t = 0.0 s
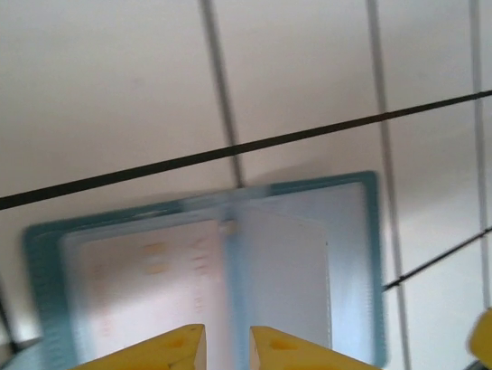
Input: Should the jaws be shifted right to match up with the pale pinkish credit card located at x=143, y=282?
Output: no
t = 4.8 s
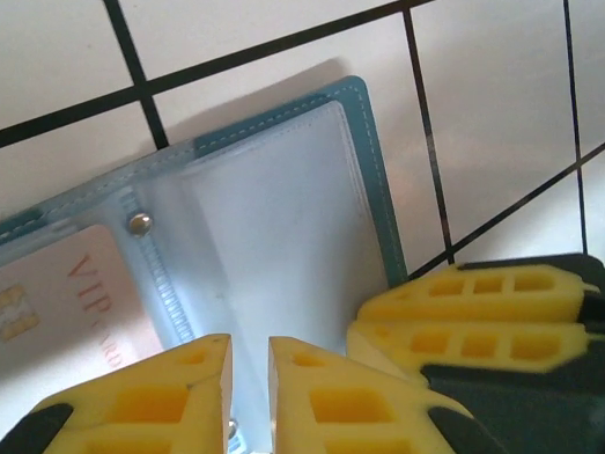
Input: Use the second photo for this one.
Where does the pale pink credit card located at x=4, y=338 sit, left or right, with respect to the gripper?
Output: left
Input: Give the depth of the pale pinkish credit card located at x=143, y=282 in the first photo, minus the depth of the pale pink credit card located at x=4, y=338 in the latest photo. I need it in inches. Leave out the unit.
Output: 1.2
